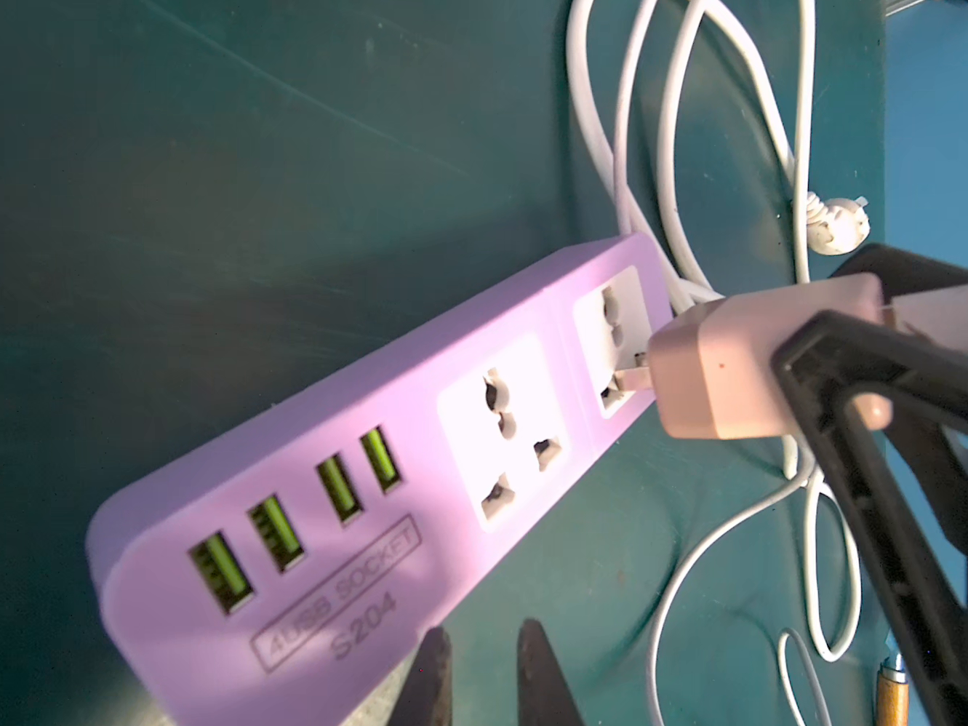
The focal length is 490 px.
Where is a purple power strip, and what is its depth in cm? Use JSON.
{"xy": [257, 649], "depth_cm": 7.9}
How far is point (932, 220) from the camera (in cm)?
46.9
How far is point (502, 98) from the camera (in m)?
0.152
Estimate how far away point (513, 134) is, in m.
0.156
